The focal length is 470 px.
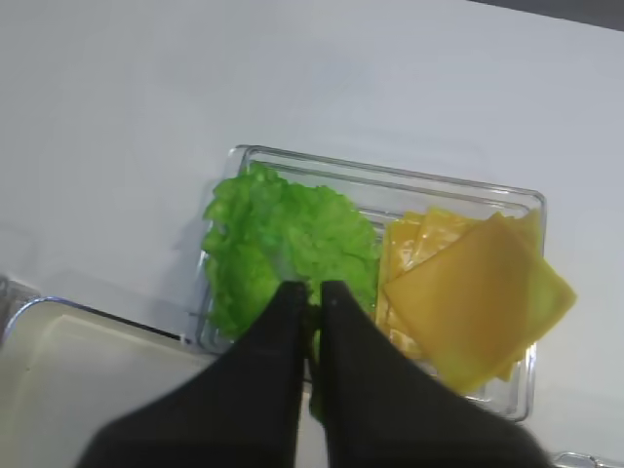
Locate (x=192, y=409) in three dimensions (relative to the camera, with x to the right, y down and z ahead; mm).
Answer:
(-16, 24, 61)

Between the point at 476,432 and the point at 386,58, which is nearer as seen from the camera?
the point at 476,432

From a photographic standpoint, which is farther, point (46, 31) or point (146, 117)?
point (46, 31)

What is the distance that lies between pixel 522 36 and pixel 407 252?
0.219 metres

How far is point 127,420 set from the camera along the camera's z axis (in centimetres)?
5.8

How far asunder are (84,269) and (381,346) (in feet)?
1.119

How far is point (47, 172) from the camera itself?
395 mm

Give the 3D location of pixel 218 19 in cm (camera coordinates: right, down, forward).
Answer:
(-8.5, -17.7, 42.5)

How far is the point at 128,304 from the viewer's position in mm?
357

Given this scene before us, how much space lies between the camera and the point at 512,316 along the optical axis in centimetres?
26.6

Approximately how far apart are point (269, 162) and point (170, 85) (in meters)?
0.158

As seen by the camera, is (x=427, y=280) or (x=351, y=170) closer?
(x=427, y=280)

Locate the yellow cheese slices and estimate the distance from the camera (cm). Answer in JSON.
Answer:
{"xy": [478, 293], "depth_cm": 28.6}

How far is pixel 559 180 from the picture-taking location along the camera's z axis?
0.357 metres

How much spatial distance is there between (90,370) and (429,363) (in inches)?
9.41

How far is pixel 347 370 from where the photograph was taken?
7.5 centimetres

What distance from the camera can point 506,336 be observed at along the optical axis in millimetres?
265

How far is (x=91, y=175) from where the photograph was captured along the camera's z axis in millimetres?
391
